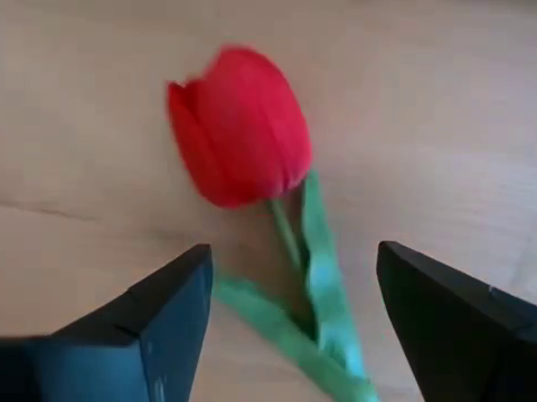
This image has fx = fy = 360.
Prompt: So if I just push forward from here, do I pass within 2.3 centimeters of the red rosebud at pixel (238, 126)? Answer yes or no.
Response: No.

